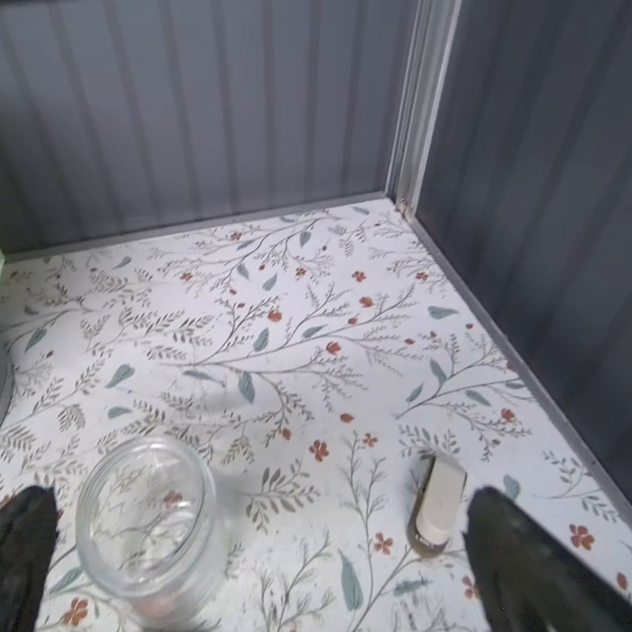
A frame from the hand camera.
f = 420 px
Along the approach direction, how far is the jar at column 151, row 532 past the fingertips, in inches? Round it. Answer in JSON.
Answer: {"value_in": 6}
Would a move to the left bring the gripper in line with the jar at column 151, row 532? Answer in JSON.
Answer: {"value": true}
